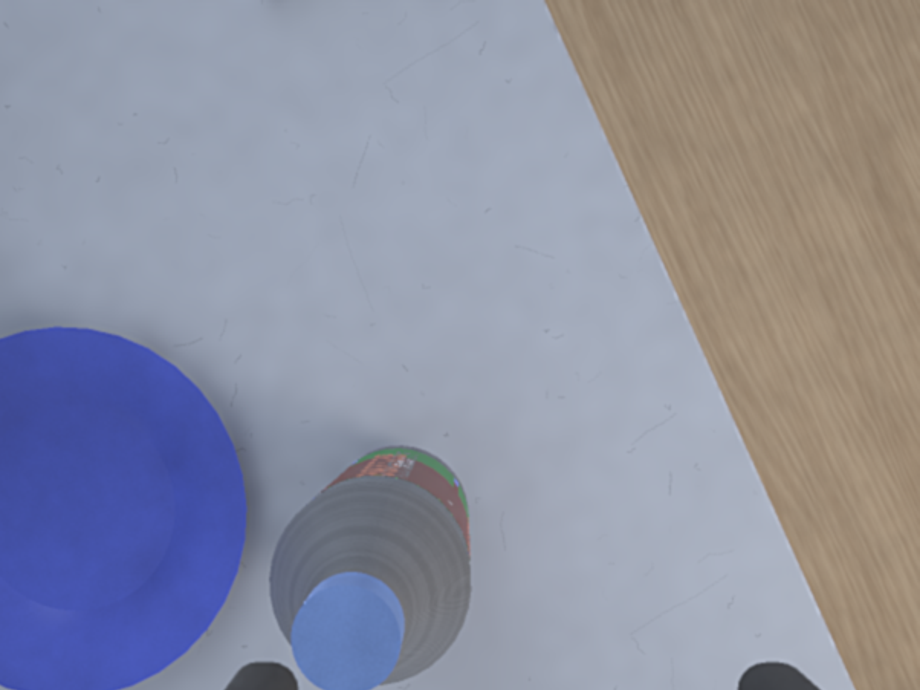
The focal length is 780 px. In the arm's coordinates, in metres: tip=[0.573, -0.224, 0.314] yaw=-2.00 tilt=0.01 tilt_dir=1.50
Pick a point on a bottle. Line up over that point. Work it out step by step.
Bottle: pixel (375, 565)
Going straight down, the gripper lands at: (482, 485)
Error right in the image ≈ -0.035 m
Error up in the image ≈ 0.000 m
Image right, in the arm's axes = (cos(yaw), sin(yaw)) = (cos(-2.00), sin(-2.00)) = (-0.416, -0.909)
Image up, in the arm's axes = (-sin(yaw), cos(yaw)) = (0.909, -0.416)
Move = error right × image right + error up × image up = -0.035 × (-0.416, -0.909) + 0.000 × (0.909, -0.416) = (0.015, 0.032) m
Target = tip + move = (0.573, -0.224) + (0.015, 0.032) = (0.588, -0.192) m
Distance to move = √(0.015² + 0.032²) = 0.035 m
Already lined up (within 0.02 m)? 0.035 ≥ 0.02, so no
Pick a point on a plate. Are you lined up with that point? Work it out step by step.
Plate: pixel (81, 513)
Going straight down, the gripper lands at: (482, 485)
Error right in the image ≈ -0.201 m
Error up in the image ≈ -0.013 m
Image right, in the arm's axes = (cos(yaw), sin(yaw)) = (cos(-2.00), sin(-2.00)) = (-0.416, -0.909)
Image up, in the arm's axes = (-sin(yaw), cos(yaw)) = (0.909, -0.416)
Move = error right × image right + error up × image up = -0.201 × (-0.416, -0.909) + (-0.013) × (0.909, -0.416) = (0.072, 0.188) m
Target = tip + move = (0.573, -0.224) + (0.072, 0.188) = (0.645, -0.036) m
Distance to move = √(0.072² + 0.188²) = 0.201 m
Lined up (within 0.02 m)? 0.201 ≥ 0.02, so no
